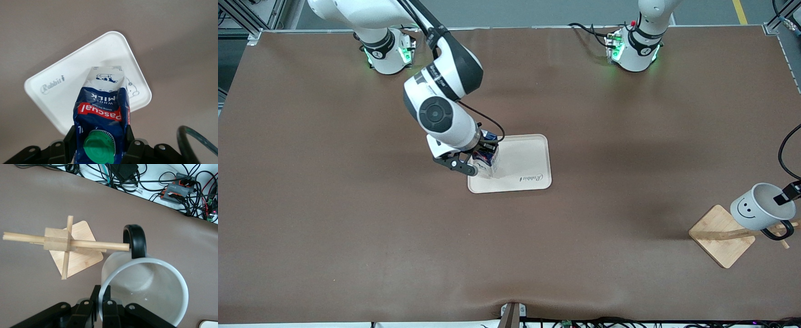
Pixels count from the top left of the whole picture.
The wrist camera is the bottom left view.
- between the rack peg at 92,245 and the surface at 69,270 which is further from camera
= surface at 69,270
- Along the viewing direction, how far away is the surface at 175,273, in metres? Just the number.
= 0.135
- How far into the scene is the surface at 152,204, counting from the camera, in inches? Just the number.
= 21.6
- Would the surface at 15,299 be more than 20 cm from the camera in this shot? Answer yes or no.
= Yes.
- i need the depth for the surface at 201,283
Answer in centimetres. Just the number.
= 57.8
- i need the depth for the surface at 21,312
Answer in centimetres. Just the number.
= 43.6
